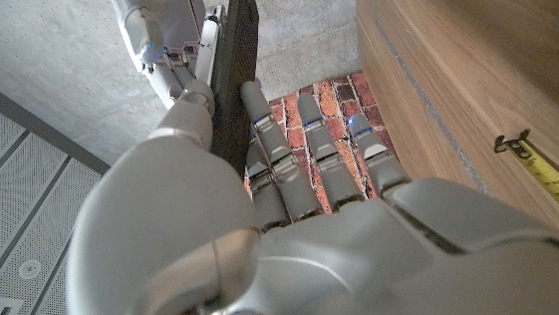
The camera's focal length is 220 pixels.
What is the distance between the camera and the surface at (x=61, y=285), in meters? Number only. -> 0.996
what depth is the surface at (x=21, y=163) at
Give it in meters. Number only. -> 0.978
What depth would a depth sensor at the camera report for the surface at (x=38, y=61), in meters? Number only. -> 0.863
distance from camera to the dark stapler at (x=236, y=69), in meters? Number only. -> 0.137
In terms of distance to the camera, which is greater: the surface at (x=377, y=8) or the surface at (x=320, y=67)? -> surface at (x=320, y=67)
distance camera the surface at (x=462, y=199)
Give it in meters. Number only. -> 0.064
